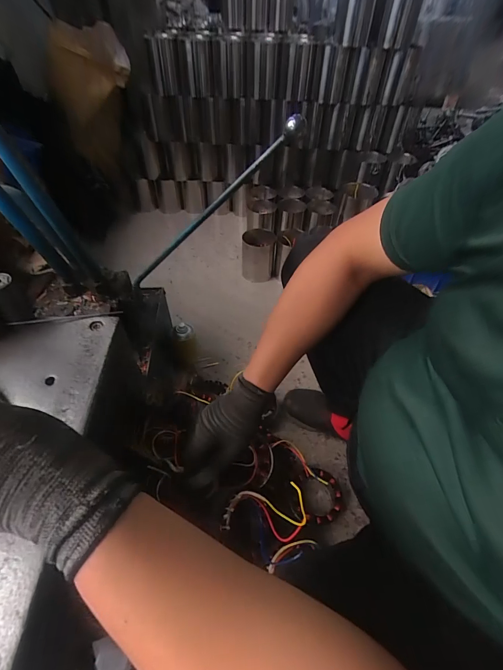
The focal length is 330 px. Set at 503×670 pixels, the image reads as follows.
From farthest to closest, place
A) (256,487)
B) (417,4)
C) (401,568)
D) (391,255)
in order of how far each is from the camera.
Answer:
(417,4) > (256,487) > (391,255) > (401,568)

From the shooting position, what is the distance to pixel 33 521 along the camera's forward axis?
178 mm

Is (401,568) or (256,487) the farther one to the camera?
(256,487)

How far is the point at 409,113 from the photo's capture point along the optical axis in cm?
127.6

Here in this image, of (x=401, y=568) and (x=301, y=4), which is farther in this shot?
(x=301, y=4)

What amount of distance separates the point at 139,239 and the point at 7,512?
5.057 feet

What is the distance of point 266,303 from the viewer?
1.195 m

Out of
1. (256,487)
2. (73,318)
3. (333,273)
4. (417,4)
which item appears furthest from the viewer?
(417,4)

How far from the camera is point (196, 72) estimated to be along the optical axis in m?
1.372

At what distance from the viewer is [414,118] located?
132.5cm

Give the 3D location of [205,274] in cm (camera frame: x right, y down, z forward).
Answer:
(-18.3, -24.0, 131.7)

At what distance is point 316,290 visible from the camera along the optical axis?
1.485 feet

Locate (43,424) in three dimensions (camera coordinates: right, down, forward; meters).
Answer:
(-0.126, 0.054, 0.201)

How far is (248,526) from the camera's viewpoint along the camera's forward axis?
59.0 cm

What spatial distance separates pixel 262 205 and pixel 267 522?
1.175 meters

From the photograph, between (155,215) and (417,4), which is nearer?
(417,4)

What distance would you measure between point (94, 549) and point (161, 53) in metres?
1.519

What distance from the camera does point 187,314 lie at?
113.2 centimetres

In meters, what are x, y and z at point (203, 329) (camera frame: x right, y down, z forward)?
(-0.156, -0.018, 1.074)

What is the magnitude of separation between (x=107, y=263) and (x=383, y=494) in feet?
5.066

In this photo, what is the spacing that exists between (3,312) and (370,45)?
1385 mm

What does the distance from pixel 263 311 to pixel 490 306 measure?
0.933 meters

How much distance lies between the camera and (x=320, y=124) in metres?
1.302
